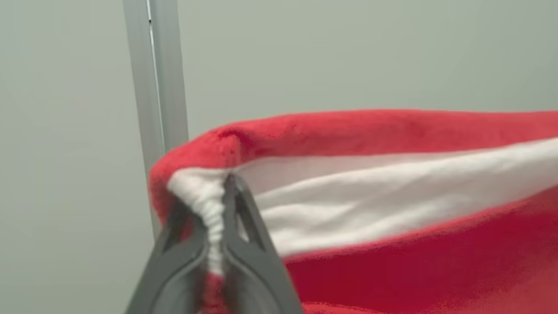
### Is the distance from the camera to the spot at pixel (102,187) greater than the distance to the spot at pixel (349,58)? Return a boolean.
false

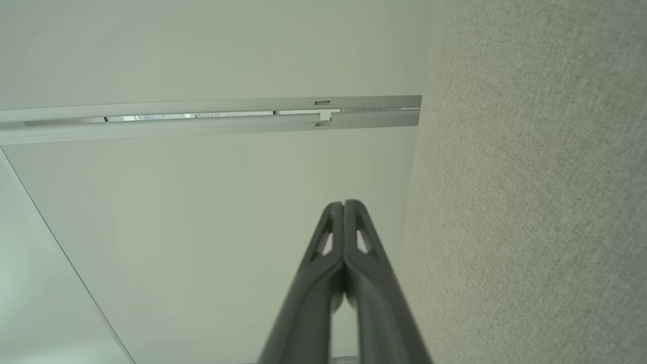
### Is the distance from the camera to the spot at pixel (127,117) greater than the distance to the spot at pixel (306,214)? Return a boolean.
false

